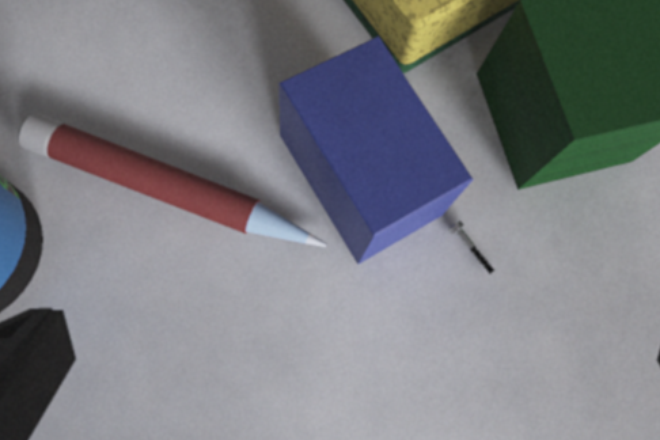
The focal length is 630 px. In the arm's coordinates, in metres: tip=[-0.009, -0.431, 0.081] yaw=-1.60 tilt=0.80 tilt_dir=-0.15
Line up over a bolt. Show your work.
Bolt: pixel (470, 245)
Going straight down, the gripper lands at: (327, 364)
Error right in the picture ≈ 0.048 m
Error up in the picture ≈ 0.039 m
Picture right, in the arm's axes = (cos(yaw), sin(yaw)) = (cos(-1.60), sin(-1.60)) = (-0.029, -1.000)
Picture up, in the arm's axes = (-sin(yaw), cos(yaw)) = (1.000, -0.029)
Move = error right × picture right + error up × picture up = 0.048 × (-0.029, -1.000) + 0.039 × (1.000, -0.029) = (0.038, -0.049) m
New position = tip + move = (-0.009, -0.431) + (0.038, -0.049) = (0.029, -0.480) m
Distance to move = √(0.038² + (-0.049)²) = 0.062 m
Lined up before moving (within 0.02 m)? 0.062 ≥ 0.02, so no
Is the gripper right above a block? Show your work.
Block: pixel (368, 148)
Going straight down, the gripper lands at: (327, 364)
Error right in the picture ≈ 0.007 m
Error up in the picture ≈ 0.058 m
Picture right, in the arm's axes = (cos(yaw), sin(yaw)) = (cos(-1.60), sin(-1.60)) = (-0.029, -1.000)
Picture up, in the arm's axes = (-sin(yaw), cos(yaw)) = (1.000, -0.029)
Move = error right × picture right + error up × picture up = 0.007 × (-0.029, -1.000) + 0.058 × (1.000, -0.029) = (0.058, -0.009) m
New position = tip + move = (-0.009, -0.431) + (0.058, -0.009) = (0.049, -0.440) m
Distance to move = √(0.058² + (-0.009)²) = 0.059 m
Lined up (within 0.02 m)? 0.059 ≥ 0.02, so no
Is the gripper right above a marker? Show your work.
Marker: pixel (156, 179)
Going straight down, the gripper lands at: (327, 364)
Error right in the picture ≈ -0.057 m
Error up in the picture ≈ 0.055 m
Picture right, in the arm's axes = (cos(yaw), sin(yaw)) = (cos(-1.60), sin(-1.60)) = (-0.029, -1.000)
Picture up, in the arm's axes = (-sin(yaw), cos(yaw)) = (1.000, -0.029)
Move = error right × picture right + error up × picture up = -0.057 × (-0.029, -1.000) + 0.055 × (1.000, -0.029) = (0.057, 0.055) m
New position = tip + move = (-0.009, -0.431) + (0.057, 0.055) = (0.048, -0.376) m
Distance to move = √(0.057² + 0.055²) = 0.079 m
Lined up (within 0.02 m)? 0.079 ≥ 0.02, so no
